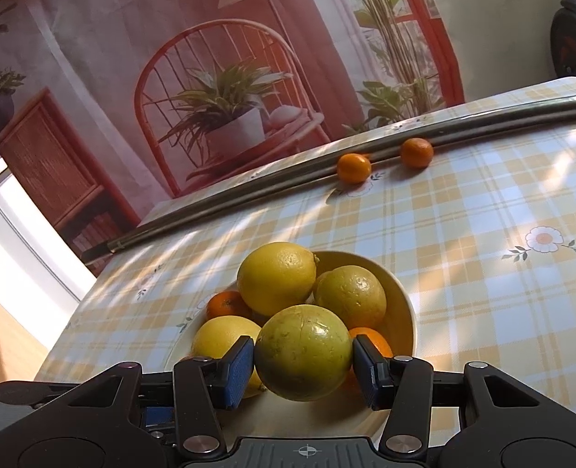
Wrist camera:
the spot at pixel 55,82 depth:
59.8 cm.
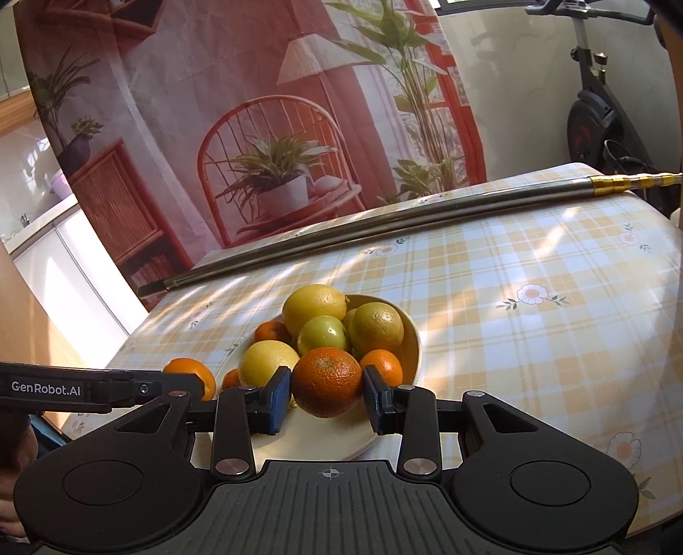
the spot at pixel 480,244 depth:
34.9 cm.
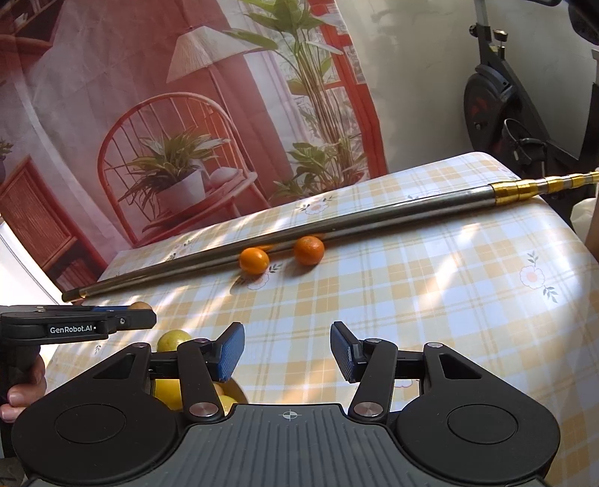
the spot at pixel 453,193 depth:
29.6 cm.
